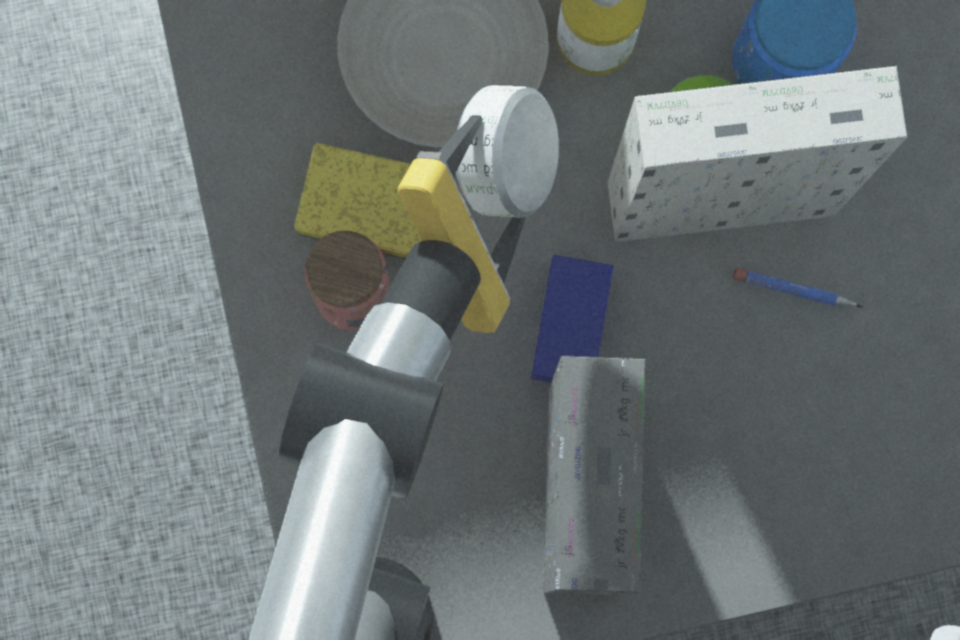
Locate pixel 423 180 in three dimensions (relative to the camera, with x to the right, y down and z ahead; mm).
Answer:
(-34, -85, 1265)

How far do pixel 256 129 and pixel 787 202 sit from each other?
44.3 centimetres

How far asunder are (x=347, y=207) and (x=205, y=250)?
0.770 metres

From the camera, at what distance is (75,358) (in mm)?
2411

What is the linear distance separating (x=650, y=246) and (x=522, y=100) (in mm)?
398

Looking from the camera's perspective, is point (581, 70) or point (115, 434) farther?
point (115, 434)

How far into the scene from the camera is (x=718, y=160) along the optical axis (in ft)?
4.694

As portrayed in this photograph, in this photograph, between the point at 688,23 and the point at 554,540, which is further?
the point at 688,23

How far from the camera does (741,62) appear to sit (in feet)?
5.532

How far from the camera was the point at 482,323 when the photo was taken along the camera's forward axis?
1.348 m

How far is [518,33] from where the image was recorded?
172.1 cm

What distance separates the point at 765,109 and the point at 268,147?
473 millimetres

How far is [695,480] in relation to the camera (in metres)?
1.686

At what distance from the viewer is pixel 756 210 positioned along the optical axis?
164.5 cm

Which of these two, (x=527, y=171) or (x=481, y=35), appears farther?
(x=481, y=35)

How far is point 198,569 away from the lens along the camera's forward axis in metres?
2.378

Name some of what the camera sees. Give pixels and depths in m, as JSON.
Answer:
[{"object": "can", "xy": [509, 152], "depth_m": 1.331}, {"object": "bowl", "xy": [436, 59], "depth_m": 1.730}]

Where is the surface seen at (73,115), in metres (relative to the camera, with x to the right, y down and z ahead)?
(-0.480, -0.242, 2.451)
